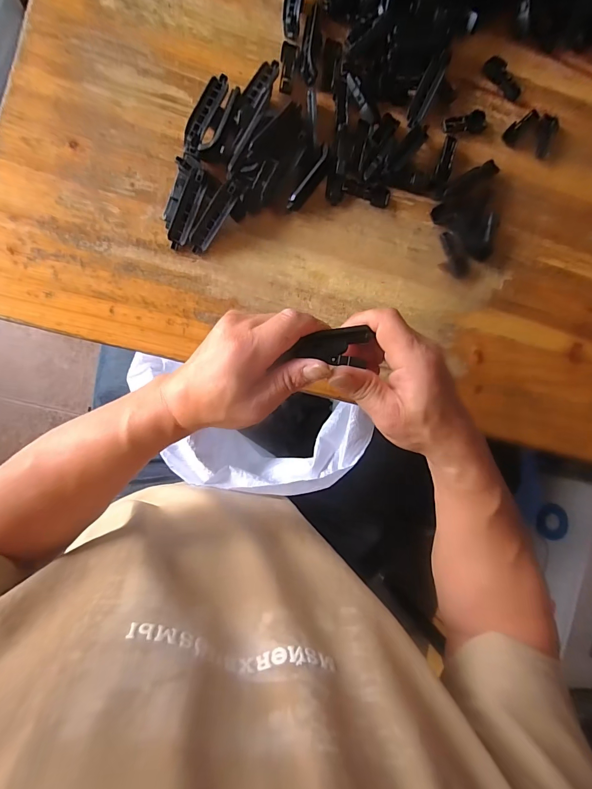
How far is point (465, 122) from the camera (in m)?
0.404
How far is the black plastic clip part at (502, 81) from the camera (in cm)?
41.6
